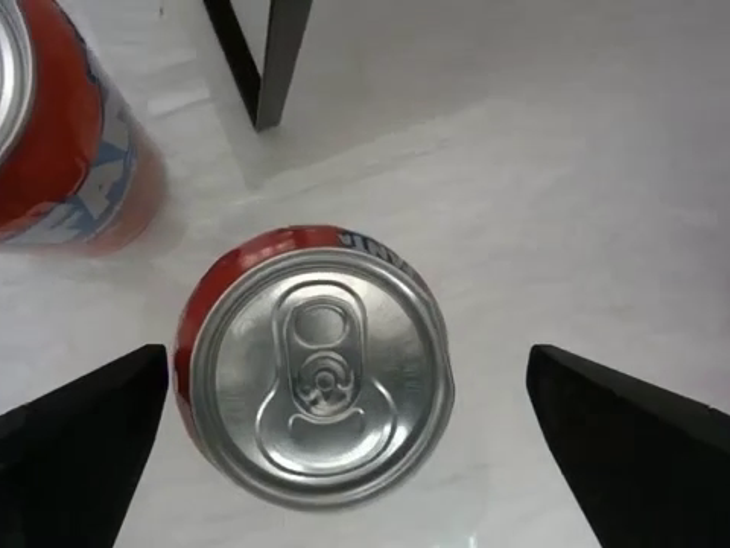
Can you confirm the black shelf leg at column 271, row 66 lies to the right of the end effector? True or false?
False
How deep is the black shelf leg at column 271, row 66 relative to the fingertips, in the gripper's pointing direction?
Along the tool axis, the black shelf leg at column 271, row 66 sits beyond the tool tip by 6.4 centimetres.
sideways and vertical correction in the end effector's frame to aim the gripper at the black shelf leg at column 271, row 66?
To line the gripper up with the black shelf leg at column 271, row 66 in its own frame, it should move 1.8 centimetres to the left and 6.5 centimetres up.
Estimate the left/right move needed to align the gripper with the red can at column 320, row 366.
Compared with the fingertips, the red can at column 320, row 366 sits off to the side by 0.5 centimetres to the left.
